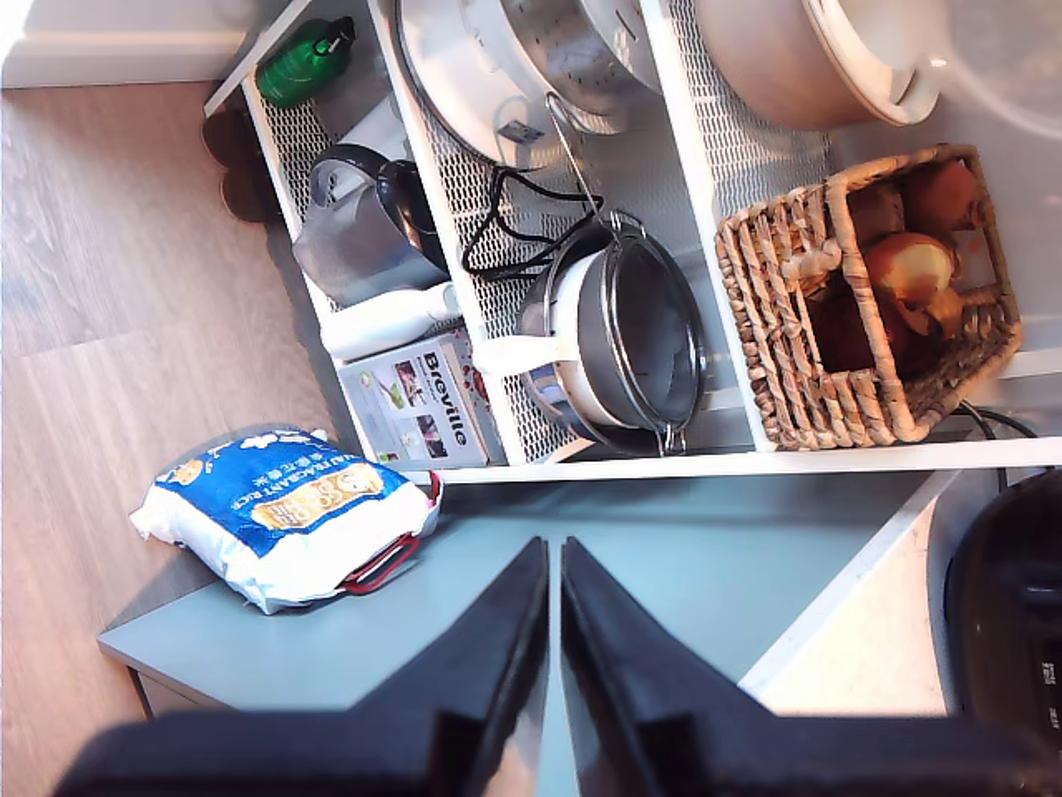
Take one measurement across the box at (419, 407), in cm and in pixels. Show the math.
True size ≈ 17.0 cm
Opposite edges: (400, 347), (438, 467)
Apparent size = sqrt((438 - 400)^2 + (467 - 347)^2) = 126 px
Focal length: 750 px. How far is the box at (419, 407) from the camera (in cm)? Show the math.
Distance = focal length * true size / apparent size = 750 * 17.0 / 126 = 101.2 cm
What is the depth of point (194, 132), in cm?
119.2
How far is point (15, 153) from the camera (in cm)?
102.7
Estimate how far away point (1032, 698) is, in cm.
52.3
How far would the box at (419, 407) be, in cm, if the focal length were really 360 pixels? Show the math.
Distance = focal length * true size / apparent size = 360 * 17.0 / 126 = 48.6 cm
